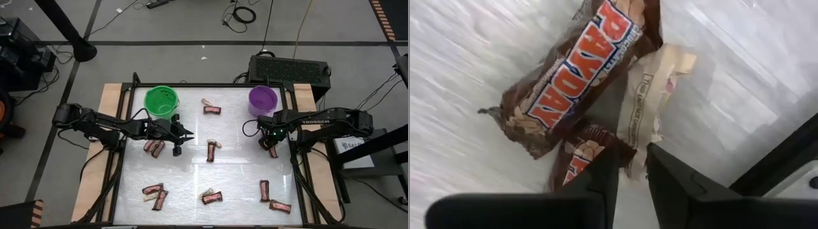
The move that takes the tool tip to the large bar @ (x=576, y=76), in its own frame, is 1.0 inches to the left, 1.6 inches up and 0.6 inches back.
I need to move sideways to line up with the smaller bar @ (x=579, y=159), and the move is 1.1 inches to the left.
